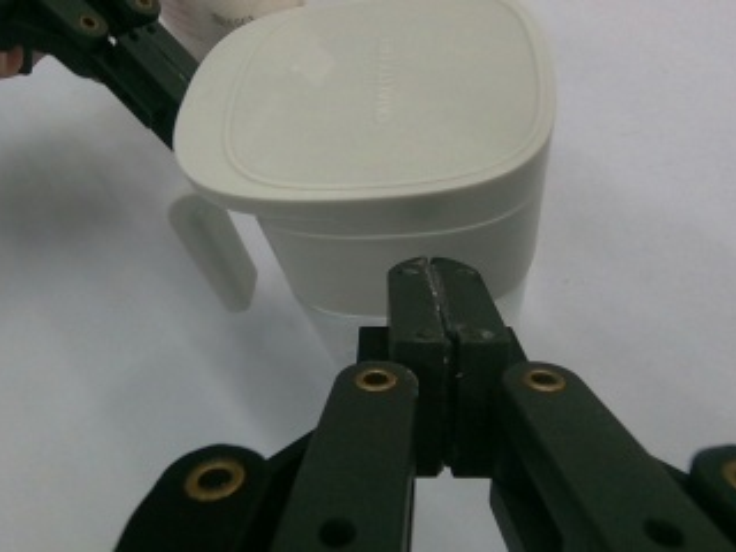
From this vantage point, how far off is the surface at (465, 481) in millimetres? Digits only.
170
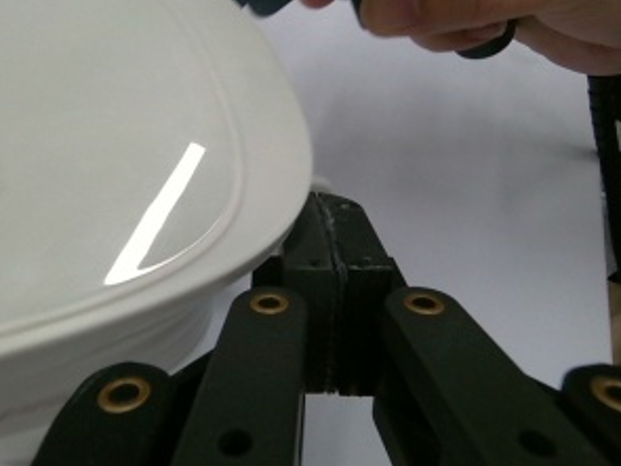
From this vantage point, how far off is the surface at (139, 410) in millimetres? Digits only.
56
